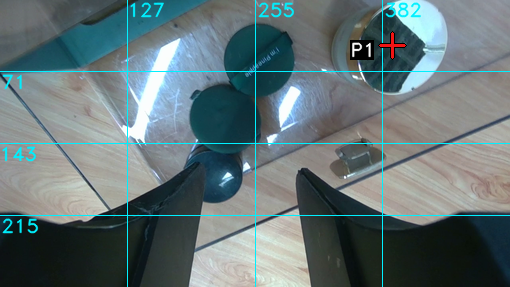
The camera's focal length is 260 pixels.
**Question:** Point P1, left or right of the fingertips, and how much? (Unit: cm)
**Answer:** Right: 8.4 cm

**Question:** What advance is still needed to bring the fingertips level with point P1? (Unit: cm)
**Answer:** 5.9 cm

